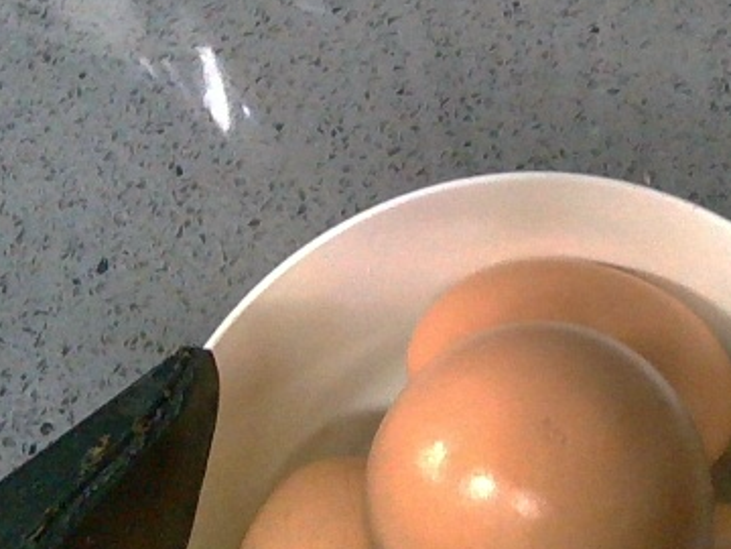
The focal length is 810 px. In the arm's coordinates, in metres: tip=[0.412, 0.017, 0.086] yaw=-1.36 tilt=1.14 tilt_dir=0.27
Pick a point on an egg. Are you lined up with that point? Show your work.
Egg: at (539, 503)
Going straight down, the gripper lands at: (531, 379)
Offset right in the picture ~ 0.000 m
Offset up in the picture ~ -0.017 m
Picture right, in the arm's axes = (cos(yaw), sin(yaw)) = (cos(-1.36), sin(-1.36)) = (0.209, -0.978)
Picture up, in the arm's axes = (-sin(yaw), cos(yaw)) = (0.978, 0.209)
Move = offset right * picture right + offset up * picture up = 0.000 * (0.209, -0.978) + (-0.017) * (0.978, 0.209) = (-0.017, -0.004) m
Target = tip + move = (0.412, 0.017) + (-0.017, -0.004) = (0.395, 0.013) m
Distance to move = sqrt((-0.017)**2 + (-0.004)**2) = 0.017 m
Lined up (within 0.02 m)? 0.017 < 0.02, so yes
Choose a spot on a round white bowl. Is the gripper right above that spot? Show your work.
Round white bowl: at (307, 312)
Going straight down, the gripper lands at: (531, 379)
Offset right in the picture ~ -0.039 m
Offset up in the picture ~ 0.024 m
Picture right, in the arm's axes = (cos(yaw), sin(yaw)) = (cos(-1.36), sin(-1.36)) = (0.209, -0.978)
Picture up, in the arm's axes = (-sin(yaw), cos(yaw)) = (0.978, 0.209)
Move = offset right * picture right + offset up * picture up = -0.039 * (0.209, -0.978) + 0.024 * (0.978, 0.209) = (0.015, 0.043) m
Target = tip + move = (0.412, 0.017) + (0.015, 0.043) = (0.427, 0.060) m
Distance to move = sqrt(0.015**2 + 0.043**2) = 0.046 m
Lined up (within 0.02 m)? 0.046 >= 0.02, so no
